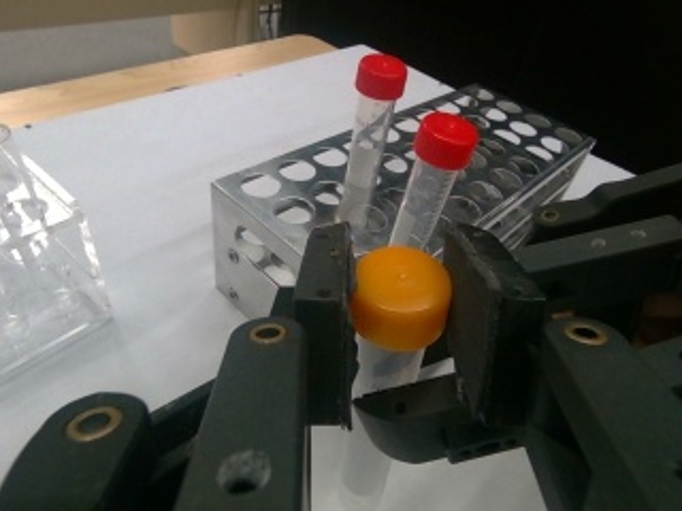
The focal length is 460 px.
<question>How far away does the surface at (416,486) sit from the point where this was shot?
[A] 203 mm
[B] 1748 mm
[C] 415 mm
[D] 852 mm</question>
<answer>[A]</answer>
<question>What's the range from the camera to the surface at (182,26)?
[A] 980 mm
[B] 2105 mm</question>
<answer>[B]</answer>
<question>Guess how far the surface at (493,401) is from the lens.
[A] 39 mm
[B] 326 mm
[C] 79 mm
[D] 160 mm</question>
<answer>[C]</answer>
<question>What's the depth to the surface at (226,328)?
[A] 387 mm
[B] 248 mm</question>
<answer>[B]</answer>
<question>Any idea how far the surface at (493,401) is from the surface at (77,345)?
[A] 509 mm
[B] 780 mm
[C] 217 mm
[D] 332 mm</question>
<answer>[C]</answer>
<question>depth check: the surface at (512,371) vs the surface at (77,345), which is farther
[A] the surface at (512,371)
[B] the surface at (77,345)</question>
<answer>[B]</answer>
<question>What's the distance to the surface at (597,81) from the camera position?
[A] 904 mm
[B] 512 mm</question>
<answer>[A]</answer>
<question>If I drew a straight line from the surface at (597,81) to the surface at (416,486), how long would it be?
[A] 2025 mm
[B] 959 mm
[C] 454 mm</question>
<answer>[B]</answer>
